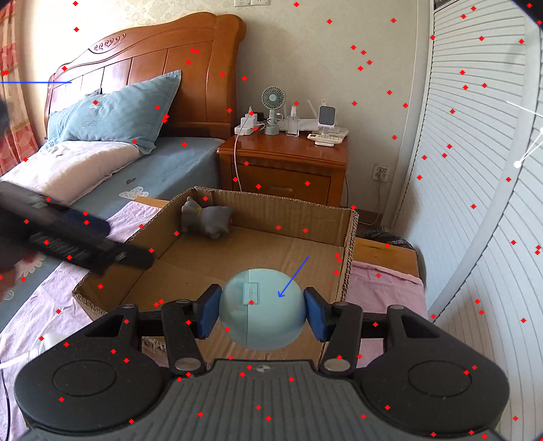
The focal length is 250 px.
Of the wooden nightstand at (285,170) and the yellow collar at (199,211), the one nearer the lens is the yellow collar.
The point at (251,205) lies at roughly 0.367 m from the camera.
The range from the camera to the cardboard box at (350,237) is 0.285 m.
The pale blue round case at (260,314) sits 0.112 m from the camera.
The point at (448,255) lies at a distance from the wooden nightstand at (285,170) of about 0.609 m.
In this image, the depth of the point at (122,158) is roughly 0.814 m.
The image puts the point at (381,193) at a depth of 1.226 m.
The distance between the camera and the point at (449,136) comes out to 0.617 m.
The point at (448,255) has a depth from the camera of 0.576 m.
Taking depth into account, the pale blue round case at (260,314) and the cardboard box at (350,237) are 0.203 m apart.
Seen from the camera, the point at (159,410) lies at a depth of 0.039 m.
